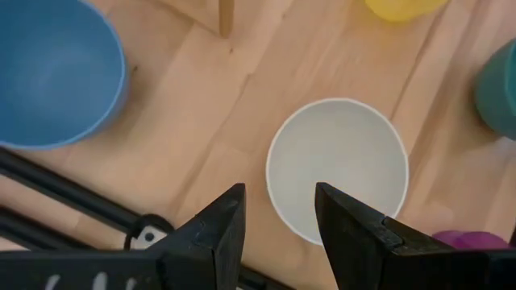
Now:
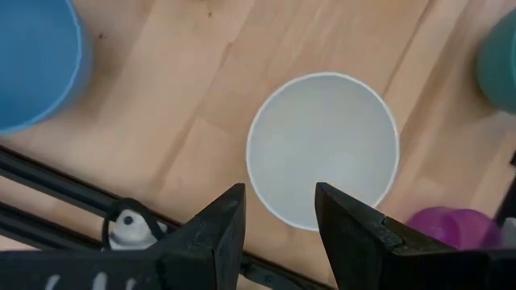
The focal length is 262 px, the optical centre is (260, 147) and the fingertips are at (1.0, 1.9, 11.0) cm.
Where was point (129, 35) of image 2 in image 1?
[159, 69]
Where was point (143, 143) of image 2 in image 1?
[167, 164]
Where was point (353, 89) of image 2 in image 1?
[363, 113]
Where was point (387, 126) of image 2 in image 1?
[396, 147]
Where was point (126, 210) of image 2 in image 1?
[148, 226]
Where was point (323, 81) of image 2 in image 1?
[336, 105]
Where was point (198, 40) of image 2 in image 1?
[220, 73]
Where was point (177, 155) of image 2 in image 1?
[197, 175]
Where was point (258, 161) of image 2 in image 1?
[277, 180]
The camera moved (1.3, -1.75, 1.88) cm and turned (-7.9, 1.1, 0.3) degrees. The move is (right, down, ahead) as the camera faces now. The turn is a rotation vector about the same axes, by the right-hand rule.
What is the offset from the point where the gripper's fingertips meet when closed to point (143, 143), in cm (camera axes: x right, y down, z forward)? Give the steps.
Match in image 1: (167, 164)
Lens distortion: small
Without the rotation = (167, 164) rotated by (7.9, -1.1, -0.3) degrees = (161, 128)
Disparity in x = 161 - 143 = 18 px
Pixels from centre = 161 - 260 = -99 px
Depth = (focal length * move right - pixels from centre * move ahead) / disparity = (262 * 1.3 - (-99) * 1.88) / 18 = (340.6 - (-186.12)) / 18 = 526.72 / 18 = 29.3 cm
Right of the camera = (x - centre x) * depth / focal length = (143 - 260) * 29.3 / 262 = -13.1 cm
Down from the camera = (y - centre y) * depth / focal length = (143 - 147) * 29.3 / 262 = -0.4 cm
Offset = (right, down, depth) - fingertips = (-13.1, -0.4, 29.3) - (1.0, 1.9, 11.0) = (-14.1, -2.3, 18.3) cm
Between the fingers? no
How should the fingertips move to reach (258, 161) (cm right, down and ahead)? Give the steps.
Match in image 1: (277, 180)
Lens distortion: small
Without the rotation = (277, 180) rotated by (7.9, -1.1, -0.3) degrees = (272, 144)
Disparity in y = 144 - 161 = -17 px
Pixels from centre = 144 - 147 = -3 px
Depth = (focal length * move down - pixels from centre * move ahead) / disparity = (262 * (-1.75) - (-3) * 1.88) / (-17) = (-458.5 - (-5.64)) / (-17) = -452.86 / (-17) = 26.6 cm
Right of the camera = (x - centre x) * depth / focal length = (258 - 260) * 26.6 / 262 = -0.2 cm
Down from the camera = (y - centre y) * depth / focal length = (161 - 147) * 26.6 / 262 = 1.4 cm
Offset = (right, down, depth) - fingertips = (-0.2, 1.4, 26.6) - (1.0, 1.9, 11.0) = (-1.2, -0.5, 15.6) cm
Between the fingers? no
